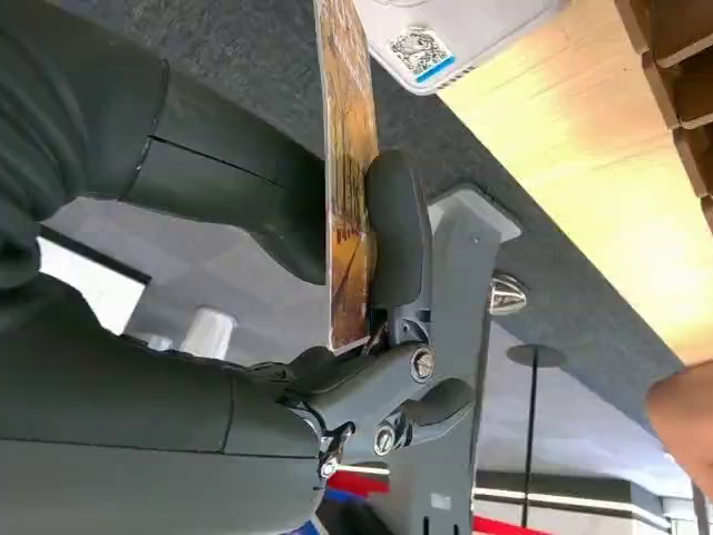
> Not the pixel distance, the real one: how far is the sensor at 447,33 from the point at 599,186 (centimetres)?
Looks like 15.7 centimetres.
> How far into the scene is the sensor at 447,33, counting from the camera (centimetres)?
19.8 centimetres, roughly.
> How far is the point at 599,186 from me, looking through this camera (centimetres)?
Around 29.5 centimetres.
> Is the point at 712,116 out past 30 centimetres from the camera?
no
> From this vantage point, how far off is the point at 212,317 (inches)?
Close to 111.3 inches.
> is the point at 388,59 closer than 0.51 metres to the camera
yes
